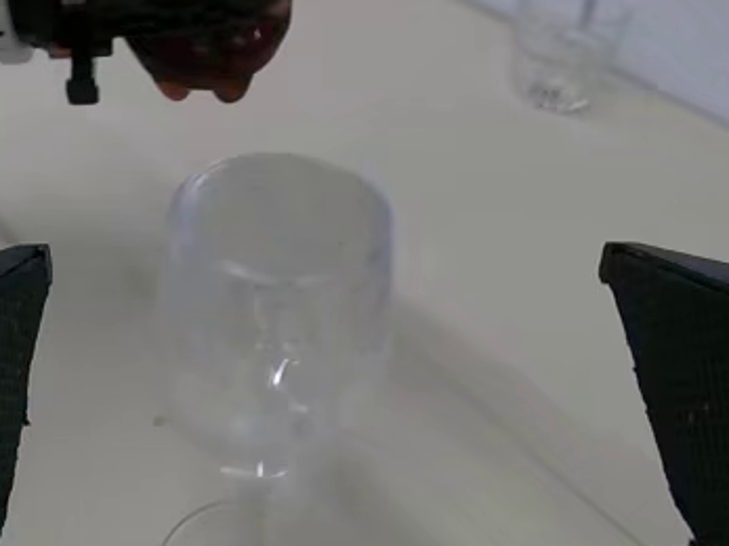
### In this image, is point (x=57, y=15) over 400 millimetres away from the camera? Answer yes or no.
no

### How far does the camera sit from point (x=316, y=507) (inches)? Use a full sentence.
In camera coordinates, point (x=316, y=507) has a depth of 14.0 inches.

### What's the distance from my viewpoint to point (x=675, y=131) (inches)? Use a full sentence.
The distance between the lens and point (x=675, y=131) is 25.6 inches.

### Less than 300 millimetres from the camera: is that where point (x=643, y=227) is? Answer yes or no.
no

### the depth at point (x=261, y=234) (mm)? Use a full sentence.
In this image, the depth of point (x=261, y=234) is roughly 221 millimetres.

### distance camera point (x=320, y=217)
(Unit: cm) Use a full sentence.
From where the picture was taken, point (x=320, y=217) is about 22.6 centimetres away.

